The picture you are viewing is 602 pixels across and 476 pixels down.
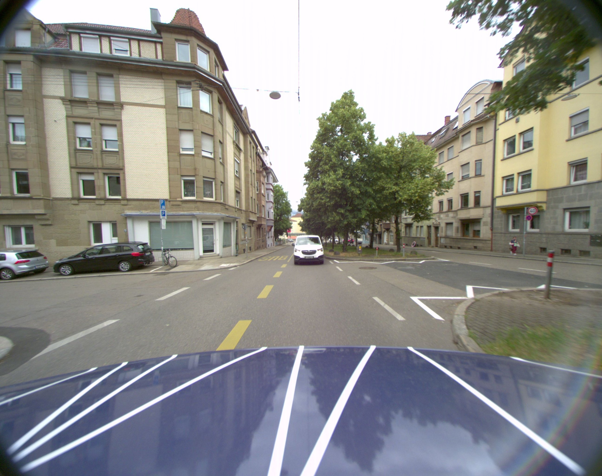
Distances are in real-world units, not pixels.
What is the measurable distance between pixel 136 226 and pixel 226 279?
32.6 feet

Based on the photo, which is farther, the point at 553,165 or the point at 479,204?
the point at 479,204

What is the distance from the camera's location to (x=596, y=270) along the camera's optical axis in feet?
35.3

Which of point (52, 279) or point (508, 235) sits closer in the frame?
point (52, 279)

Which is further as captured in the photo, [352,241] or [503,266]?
[352,241]

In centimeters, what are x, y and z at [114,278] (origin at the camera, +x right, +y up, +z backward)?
(-1021, -206, -1150)

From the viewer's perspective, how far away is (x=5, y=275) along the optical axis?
10.9 m

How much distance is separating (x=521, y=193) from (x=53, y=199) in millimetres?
34335

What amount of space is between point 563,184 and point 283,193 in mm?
46990

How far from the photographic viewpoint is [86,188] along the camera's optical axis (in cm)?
1597

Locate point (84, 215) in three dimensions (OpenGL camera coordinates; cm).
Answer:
(-1456, 165, -1415)

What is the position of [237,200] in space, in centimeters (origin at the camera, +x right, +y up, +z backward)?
(-672, 408, -2192)

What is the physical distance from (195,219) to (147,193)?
3.63 meters

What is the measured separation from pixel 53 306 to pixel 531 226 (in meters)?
31.9

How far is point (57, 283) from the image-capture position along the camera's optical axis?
420 inches

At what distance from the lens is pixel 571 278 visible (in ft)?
26.6

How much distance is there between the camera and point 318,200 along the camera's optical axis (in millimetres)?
15536

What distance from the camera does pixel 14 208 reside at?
1308cm

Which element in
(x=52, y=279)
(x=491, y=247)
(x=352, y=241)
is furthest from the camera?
(x=352, y=241)

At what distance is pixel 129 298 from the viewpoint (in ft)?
23.0

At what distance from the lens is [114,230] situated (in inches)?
582

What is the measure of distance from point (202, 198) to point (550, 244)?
26.0m

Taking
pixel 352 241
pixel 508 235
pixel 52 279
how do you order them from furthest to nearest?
pixel 352 241, pixel 508 235, pixel 52 279
